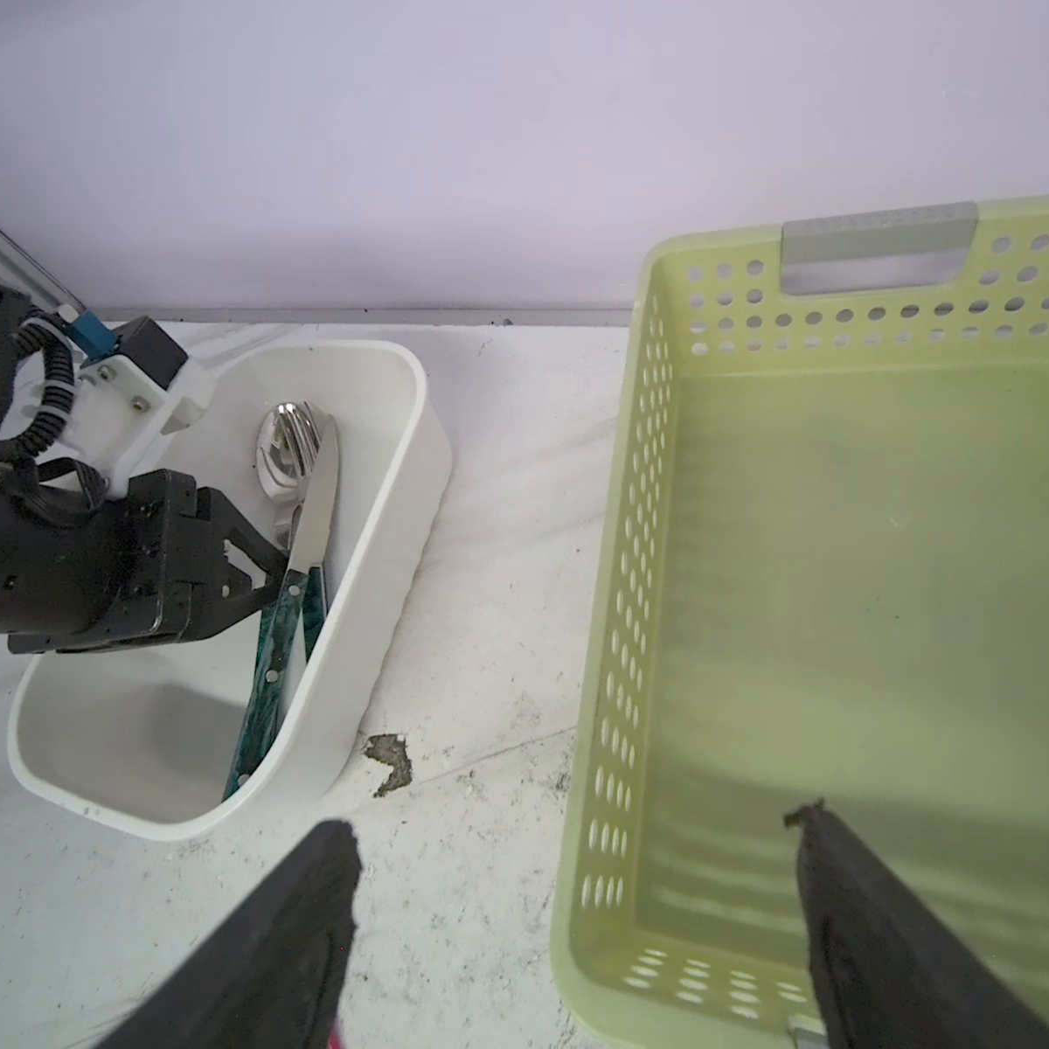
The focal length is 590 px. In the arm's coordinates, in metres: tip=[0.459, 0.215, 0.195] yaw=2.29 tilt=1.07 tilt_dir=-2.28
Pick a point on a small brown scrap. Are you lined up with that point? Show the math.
Small brown scrap: pixel (388, 759)
Going straight down, the gripper lands at: (672, 890)
Offset right in the picture ≈ -0.135 m
Offset up in the picture ≈ 0.054 m
Picture right, in the arm's axes = (cos(yaw), sin(yaw)) = (cos(2.29), sin(2.29)) = (-0.659, 0.752)
Picture up, in the arm's axes = (-sin(yaw), cos(yaw)) = (-0.752, -0.659)
Move = offset right × picture right + offset up × picture up = -0.135 × (-0.659, 0.752) + 0.054 × (-0.752, -0.659) = (0.048, -0.137) m
Goal = tip + move = (0.459, 0.215) + (0.048, -0.137) = (0.507, 0.078) m
Distance to move = √(0.048² + (-0.137)²) = 0.145 m
Lined up (within 0.02 m)? 0.145 ≥ 0.02, so no
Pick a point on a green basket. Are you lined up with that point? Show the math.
Green basket: pixel (611, 636)
Going straight down, the gripper lands at: (672, 890)
Offset right in the picture ≈ -0.007 m
Offset up in the picture ≈ 0.070 m
Picture right, in the arm's axes = (cos(yaw), sin(yaw)) = (cos(2.29), sin(2.29)) = (-0.659, 0.752)
Picture up, in the arm's axes = (-sin(yaw), cos(yaw)) = (-0.752, -0.659)
Move = offset right × picture right + offset up × picture up = -0.007 × (-0.659, 0.752) + 0.070 × (-0.752, -0.659) = (-0.048, -0.051) m
Goal = tip + move = (0.459, 0.215) + (-0.048, -0.051) = (0.411, 0.164) m
Distance to move = √((-0.048)² + (-0.051)²) = 0.070 m
Lined up (within 0.02 m)? 0.070 ≥ 0.02, so no
